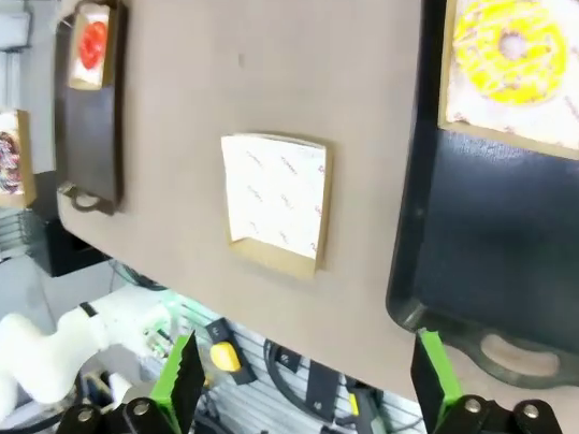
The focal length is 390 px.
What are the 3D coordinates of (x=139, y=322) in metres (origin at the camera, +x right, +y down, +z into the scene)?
(-0.346, 0.239, 0.827)

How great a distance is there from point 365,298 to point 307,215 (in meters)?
0.111

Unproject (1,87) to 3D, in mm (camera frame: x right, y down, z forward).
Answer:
(-2889, -1335, 3010)

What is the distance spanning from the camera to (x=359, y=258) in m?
0.405

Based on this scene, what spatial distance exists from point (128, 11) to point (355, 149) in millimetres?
465

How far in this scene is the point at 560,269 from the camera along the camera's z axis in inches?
11.10

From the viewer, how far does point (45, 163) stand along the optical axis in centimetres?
295.7

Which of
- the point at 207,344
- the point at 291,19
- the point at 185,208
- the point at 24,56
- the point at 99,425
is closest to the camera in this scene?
the point at 99,425

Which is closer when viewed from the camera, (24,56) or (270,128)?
(270,128)

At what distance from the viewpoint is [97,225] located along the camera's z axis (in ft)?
2.391

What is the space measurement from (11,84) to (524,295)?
14.268ft

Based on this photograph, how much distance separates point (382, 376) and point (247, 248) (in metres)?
0.223

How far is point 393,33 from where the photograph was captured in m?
0.332

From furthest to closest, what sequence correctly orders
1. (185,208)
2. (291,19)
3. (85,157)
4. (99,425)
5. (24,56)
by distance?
(24,56) → (85,157) → (185,208) → (291,19) → (99,425)

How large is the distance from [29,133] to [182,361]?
1.565 feet

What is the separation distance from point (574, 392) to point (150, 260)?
0.634m

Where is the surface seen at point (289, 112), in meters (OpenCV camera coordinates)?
(0.000, -0.115, 0.417)

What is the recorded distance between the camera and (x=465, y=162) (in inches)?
12.47

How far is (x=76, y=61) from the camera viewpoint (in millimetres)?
613

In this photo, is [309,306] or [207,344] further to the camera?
[207,344]

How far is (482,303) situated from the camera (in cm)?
33.1

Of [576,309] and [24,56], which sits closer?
[576,309]

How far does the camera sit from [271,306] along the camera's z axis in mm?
492
